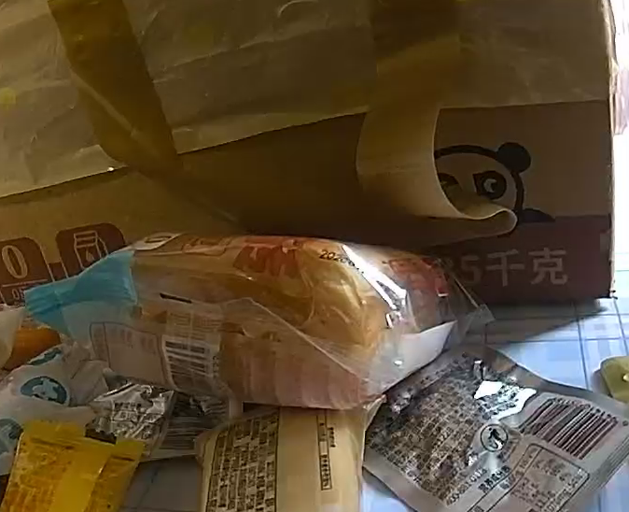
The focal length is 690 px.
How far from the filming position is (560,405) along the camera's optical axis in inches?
7.78

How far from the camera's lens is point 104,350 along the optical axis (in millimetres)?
189

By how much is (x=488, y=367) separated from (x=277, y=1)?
140 millimetres

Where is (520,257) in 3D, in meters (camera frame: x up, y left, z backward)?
(0.001, -0.076, -0.253)

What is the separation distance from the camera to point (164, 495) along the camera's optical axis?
0.204 meters

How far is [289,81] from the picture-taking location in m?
0.240

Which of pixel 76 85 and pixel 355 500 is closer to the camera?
pixel 355 500

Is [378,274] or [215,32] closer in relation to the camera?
[378,274]

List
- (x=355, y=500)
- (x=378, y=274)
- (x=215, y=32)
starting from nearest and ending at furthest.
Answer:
(x=355, y=500) → (x=378, y=274) → (x=215, y=32)

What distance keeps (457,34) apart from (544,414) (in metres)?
0.123

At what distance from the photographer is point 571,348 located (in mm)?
234

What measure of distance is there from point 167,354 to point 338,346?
0.142ft

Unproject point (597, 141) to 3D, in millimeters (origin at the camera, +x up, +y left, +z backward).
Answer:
(43, -97, -228)

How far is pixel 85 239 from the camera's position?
0.292 meters

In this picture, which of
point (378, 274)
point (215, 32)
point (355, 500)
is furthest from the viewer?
point (215, 32)

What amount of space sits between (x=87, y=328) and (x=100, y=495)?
4.7 centimetres

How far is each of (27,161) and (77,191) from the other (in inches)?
1.03

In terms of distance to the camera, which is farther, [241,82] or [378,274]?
[241,82]

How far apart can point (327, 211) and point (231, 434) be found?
124mm

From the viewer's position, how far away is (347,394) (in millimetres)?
153

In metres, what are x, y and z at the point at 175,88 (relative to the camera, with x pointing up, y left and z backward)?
(0.062, 0.049, -0.250)

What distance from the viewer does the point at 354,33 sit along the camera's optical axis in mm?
228

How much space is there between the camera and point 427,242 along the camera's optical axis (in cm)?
25.8
